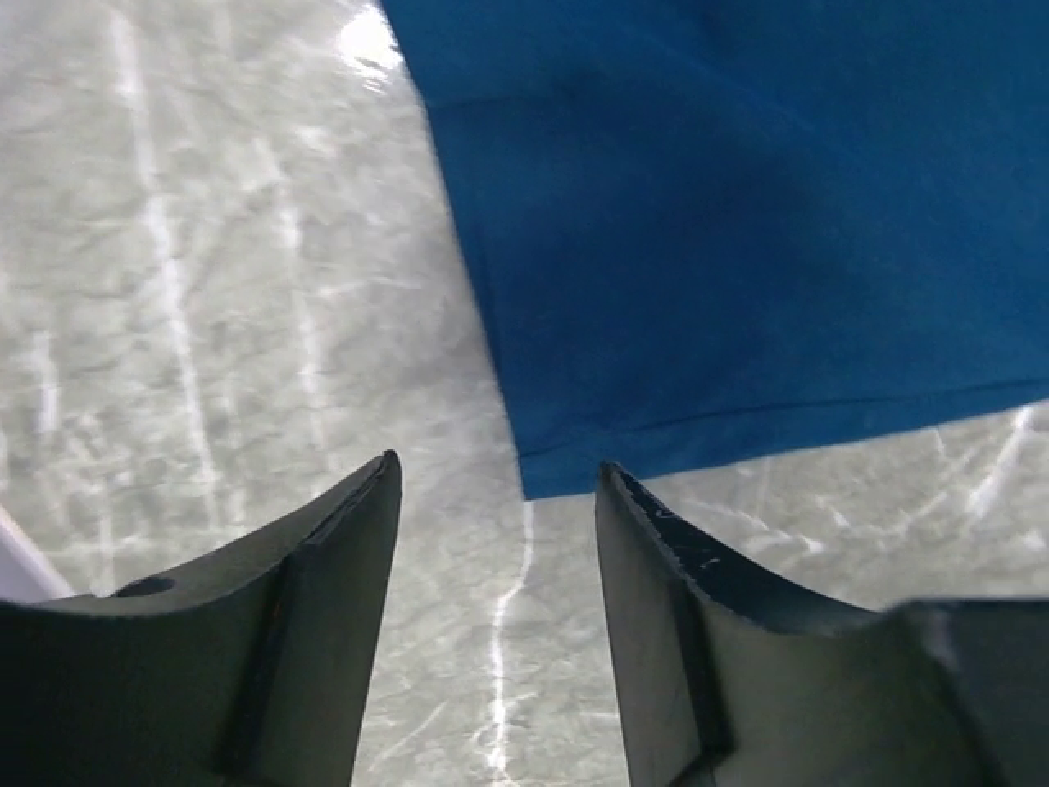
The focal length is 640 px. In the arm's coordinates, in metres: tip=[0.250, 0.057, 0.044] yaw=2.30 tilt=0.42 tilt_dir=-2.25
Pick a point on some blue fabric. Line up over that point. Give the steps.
Blue fabric: pixel (751, 222)
Where the gripper would land: (512, 402)
Gap right in the picture ≈ 0.058 m
Gap up in the picture ≈ 0.051 m
Picture right, in the arm's axes = (cos(yaw), sin(yaw)) = (cos(2.30), sin(2.30)) = (-0.666, 0.746)
Picture up, in the arm's axes = (-sin(yaw), cos(yaw)) = (-0.746, -0.666)
Move = gap right · picture right + gap up · picture up = 0.058 · (-0.666, 0.746) + 0.051 · (-0.746, -0.666) = (-0.077, 0.009) m
Goal = tip + move = (0.250, 0.057) + (-0.077, 0.009) = (0.173, 0.066) m
Length of the move = √((-0.077)² + 0.009²) = 0.078 m
Lined up to begin with (within 0.02 m)? 0.078 ≥ 0.02, so no
